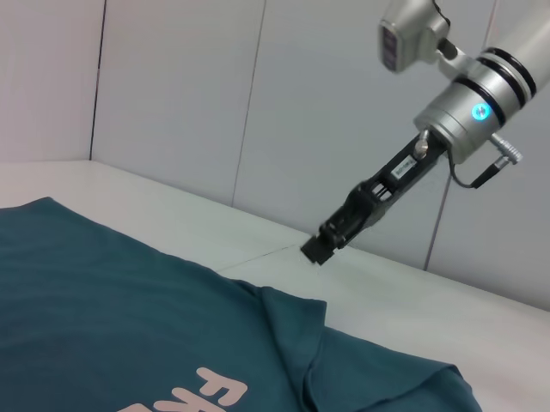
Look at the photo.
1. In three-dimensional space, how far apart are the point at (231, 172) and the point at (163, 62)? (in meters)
Looks like 0.273 meters.
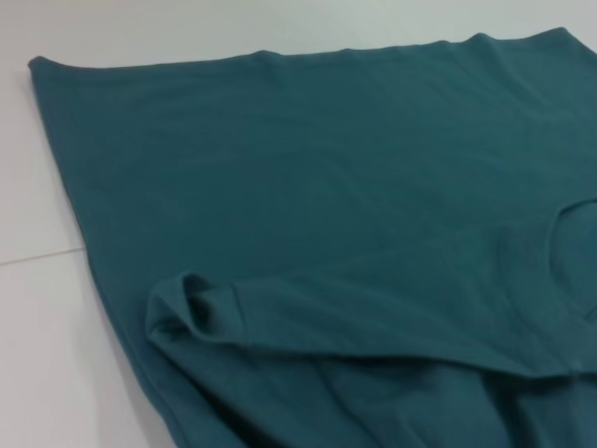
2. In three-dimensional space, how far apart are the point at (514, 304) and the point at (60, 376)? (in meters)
Looks like 0.223 meters.
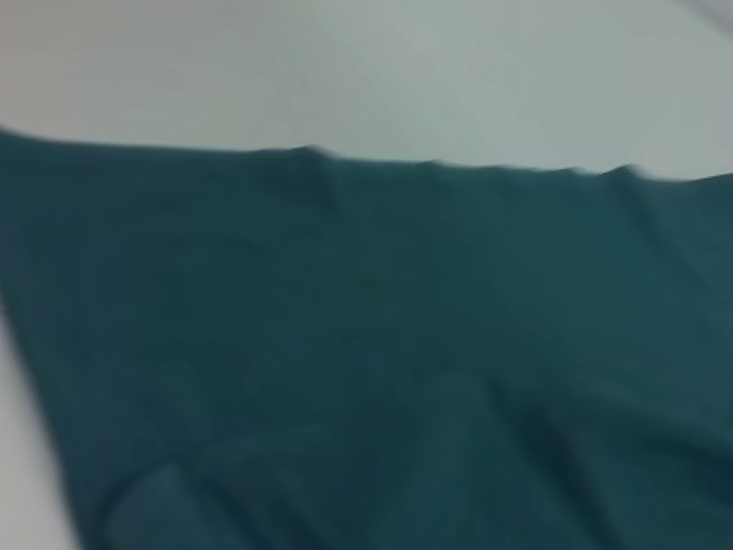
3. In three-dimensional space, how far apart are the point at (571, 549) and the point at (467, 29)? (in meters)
Looks like 0.563 meters.
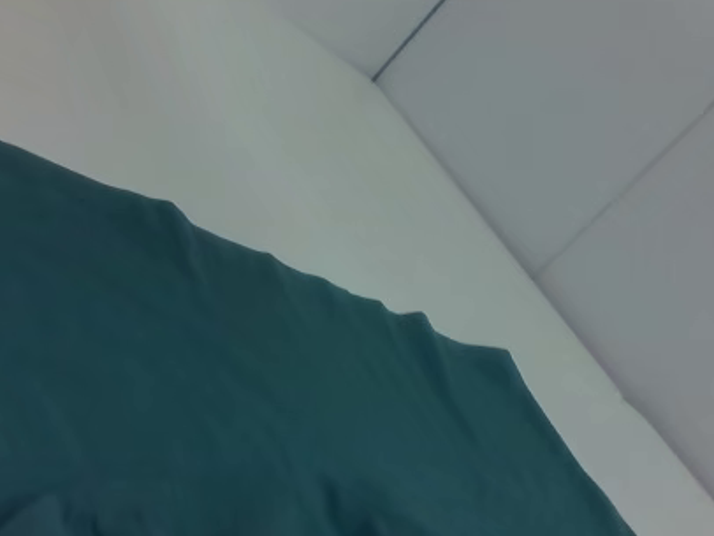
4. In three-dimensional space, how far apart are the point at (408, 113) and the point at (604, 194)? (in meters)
Looks like 0.309 meters.
